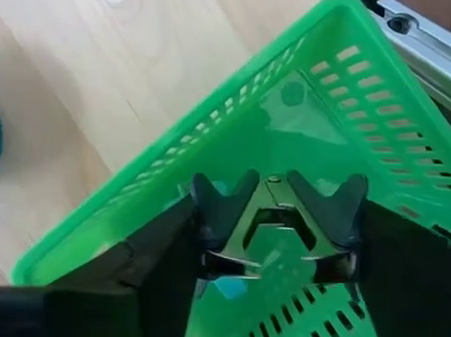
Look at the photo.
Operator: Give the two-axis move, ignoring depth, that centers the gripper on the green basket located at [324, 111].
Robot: 3.2 centimeters right / 1.1 centimeters up.
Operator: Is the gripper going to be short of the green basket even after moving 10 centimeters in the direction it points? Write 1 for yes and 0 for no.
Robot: 0
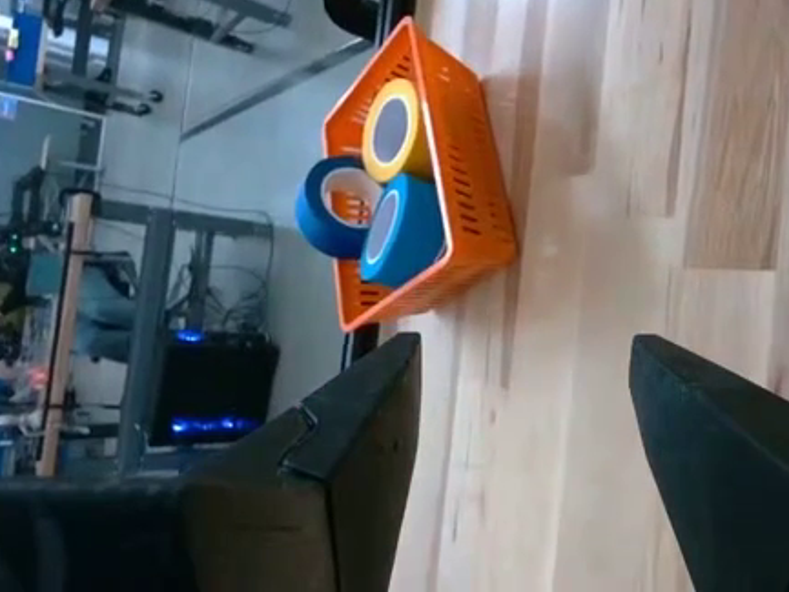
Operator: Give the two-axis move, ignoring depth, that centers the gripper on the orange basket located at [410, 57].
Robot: 4.9 centimeters left / 5.4 centimeters up.
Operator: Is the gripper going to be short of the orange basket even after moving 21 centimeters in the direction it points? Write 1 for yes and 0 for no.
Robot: 1
